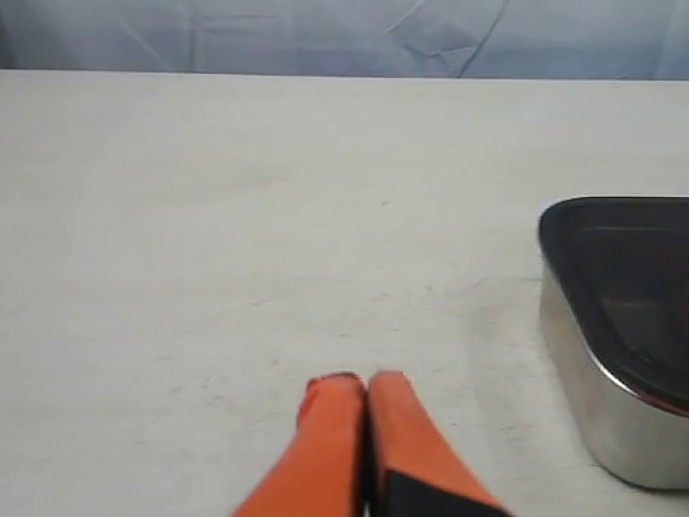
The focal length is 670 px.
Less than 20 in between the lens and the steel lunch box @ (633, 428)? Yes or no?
Yes.
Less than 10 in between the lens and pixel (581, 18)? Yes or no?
No.
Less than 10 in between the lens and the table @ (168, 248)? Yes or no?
No.
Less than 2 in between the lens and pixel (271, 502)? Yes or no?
No.
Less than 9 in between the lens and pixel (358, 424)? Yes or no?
Yes.
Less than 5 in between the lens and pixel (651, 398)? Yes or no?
No.
